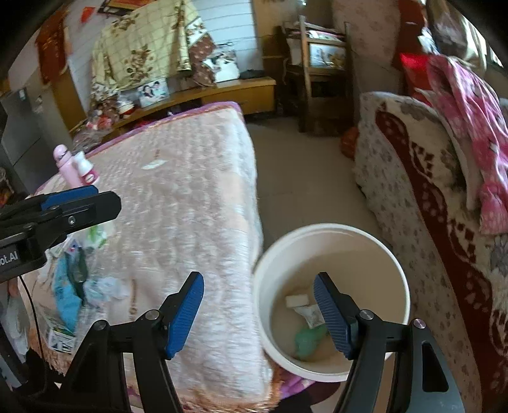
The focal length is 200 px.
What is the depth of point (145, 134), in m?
0.573
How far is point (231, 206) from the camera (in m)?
0.280
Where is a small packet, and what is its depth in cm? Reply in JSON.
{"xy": [313, 314], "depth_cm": 42.9}
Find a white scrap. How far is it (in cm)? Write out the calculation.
Pixel: (297, 300)
Opposite edges: (285, 302), (309, 299)
Size in the image = √((309 - 285)² + (302 - 299)²) = 24 px
Physical size ≈ 5.7 cm
Depth = focal length · physical size / size in the image = 200 · 5.7 / 24 = 47.5 cm
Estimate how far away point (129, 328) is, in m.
0.063
